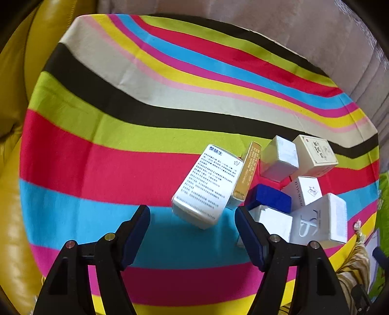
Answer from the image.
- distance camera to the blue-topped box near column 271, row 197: 13.4 cm
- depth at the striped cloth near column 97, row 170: 14.3 cm
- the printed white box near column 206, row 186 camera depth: 11.8 cm
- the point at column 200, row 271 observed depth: 11.7 cm
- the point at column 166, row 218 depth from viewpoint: 13.9 cm
